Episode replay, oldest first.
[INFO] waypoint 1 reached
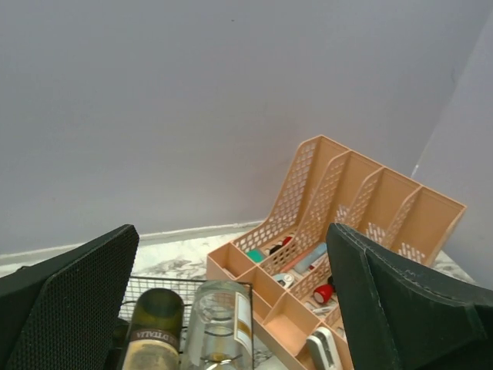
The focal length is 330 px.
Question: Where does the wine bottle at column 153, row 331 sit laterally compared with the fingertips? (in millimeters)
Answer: left by 114

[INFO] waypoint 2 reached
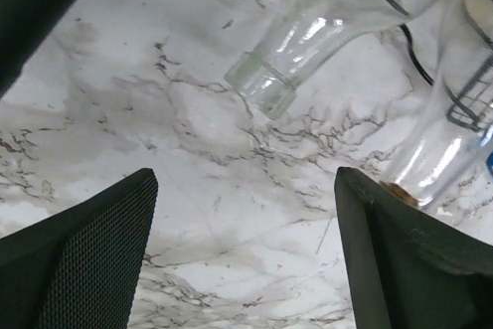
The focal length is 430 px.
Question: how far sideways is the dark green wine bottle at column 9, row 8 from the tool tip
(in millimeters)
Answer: left by 66

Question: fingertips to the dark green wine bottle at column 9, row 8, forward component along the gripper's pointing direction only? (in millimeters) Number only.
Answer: 23

